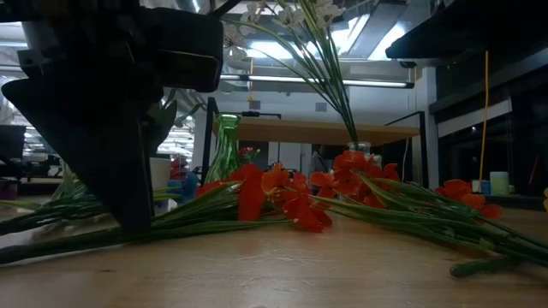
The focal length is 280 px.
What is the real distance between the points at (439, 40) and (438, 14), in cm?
2.3
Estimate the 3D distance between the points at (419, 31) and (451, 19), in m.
0.03
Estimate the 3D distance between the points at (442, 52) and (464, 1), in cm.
6.6
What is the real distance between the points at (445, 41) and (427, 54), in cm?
4.9
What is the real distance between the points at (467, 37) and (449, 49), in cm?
1.6
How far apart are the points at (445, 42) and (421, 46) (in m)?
0.02
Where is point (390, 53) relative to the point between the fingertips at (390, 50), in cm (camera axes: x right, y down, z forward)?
0.5, -0.1, 1.4
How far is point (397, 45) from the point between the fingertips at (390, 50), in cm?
2.0
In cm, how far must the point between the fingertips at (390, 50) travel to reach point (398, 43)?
2.0
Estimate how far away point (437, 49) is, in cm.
25.9
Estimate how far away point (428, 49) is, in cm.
26.3
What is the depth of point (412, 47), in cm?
26.9
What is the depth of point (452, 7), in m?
0.24
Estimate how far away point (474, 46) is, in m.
0.25
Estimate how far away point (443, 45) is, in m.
0.26
